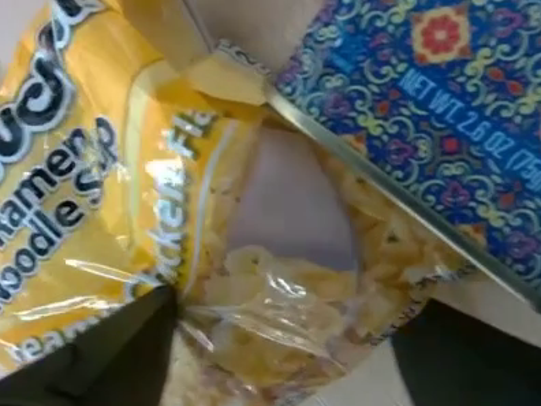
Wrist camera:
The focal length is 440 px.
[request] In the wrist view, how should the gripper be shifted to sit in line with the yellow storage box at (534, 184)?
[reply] No yellow storage box in view.
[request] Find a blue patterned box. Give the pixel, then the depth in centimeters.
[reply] (487, 138), 6.0 centimeters
